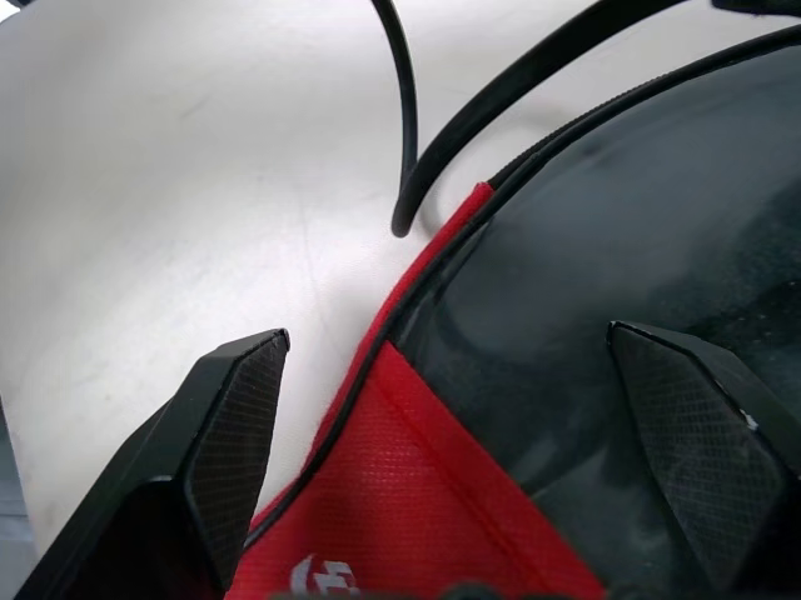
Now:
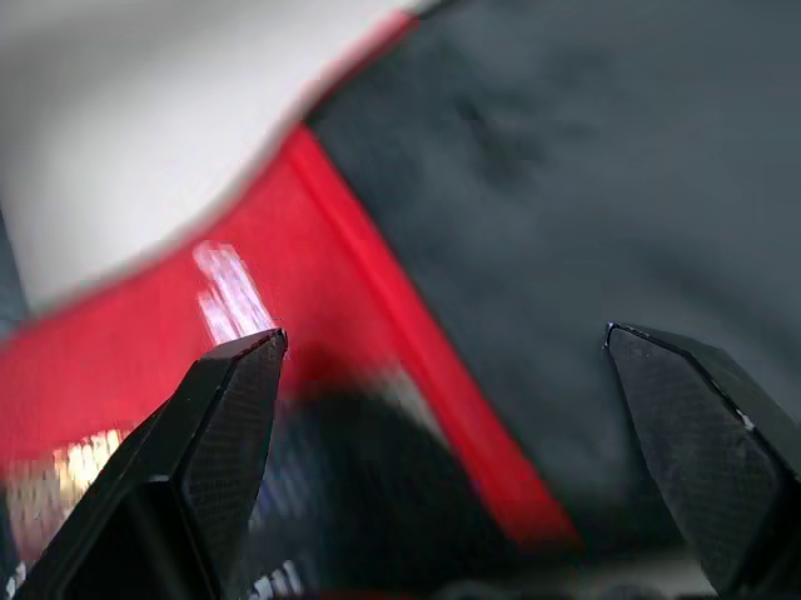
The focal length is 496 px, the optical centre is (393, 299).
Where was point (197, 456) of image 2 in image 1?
on the gripper
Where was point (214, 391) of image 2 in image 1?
on the gripper
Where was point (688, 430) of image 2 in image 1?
on the gripper
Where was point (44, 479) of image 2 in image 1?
out of view
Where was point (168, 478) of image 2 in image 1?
on the gripper
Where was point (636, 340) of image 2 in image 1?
on the gripper
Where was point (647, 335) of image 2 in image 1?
on the gripper
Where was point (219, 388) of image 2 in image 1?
on the gripper
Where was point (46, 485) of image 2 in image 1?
out of view
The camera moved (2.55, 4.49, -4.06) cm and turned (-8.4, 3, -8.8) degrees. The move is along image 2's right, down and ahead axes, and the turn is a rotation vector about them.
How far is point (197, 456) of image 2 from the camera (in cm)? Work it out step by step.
Same point in image 1: it moves with the camera, so can't triangulate
Estimated depth ≈ 6.3 cm
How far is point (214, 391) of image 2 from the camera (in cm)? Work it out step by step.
Same point in image 1: it moves with the camera, so can't triangulate
Estimated depth ≈ 7.1 cm
